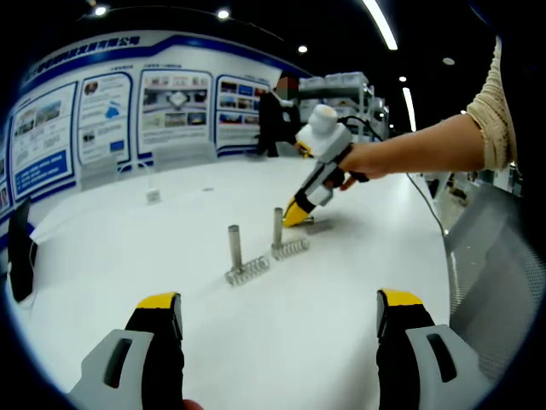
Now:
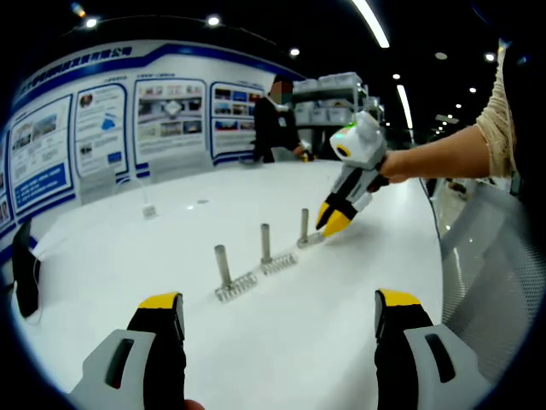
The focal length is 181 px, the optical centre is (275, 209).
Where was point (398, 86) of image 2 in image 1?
[404, 89]
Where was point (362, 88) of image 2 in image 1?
[368, 88]
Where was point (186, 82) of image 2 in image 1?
[192, 74]
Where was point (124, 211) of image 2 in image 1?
[126, 196]
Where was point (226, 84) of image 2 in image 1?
[232, 77]
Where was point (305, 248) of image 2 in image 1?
[315, 235]
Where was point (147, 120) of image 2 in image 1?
[151, 109]
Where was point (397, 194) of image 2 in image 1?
[401, 192]
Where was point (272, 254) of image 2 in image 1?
[283, 240]
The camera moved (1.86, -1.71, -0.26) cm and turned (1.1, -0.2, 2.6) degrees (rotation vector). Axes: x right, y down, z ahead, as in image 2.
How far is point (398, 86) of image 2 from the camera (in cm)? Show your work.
Match in image 1: (404, 89)
Lens distortion: too large to triangulate
Estimated depth ≈ 281.3 cm
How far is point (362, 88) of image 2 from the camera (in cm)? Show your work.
Match in image 1: (368, 88)
Lens distortion: too large to triangulate
Estimated depth ≈ 193.7 cm
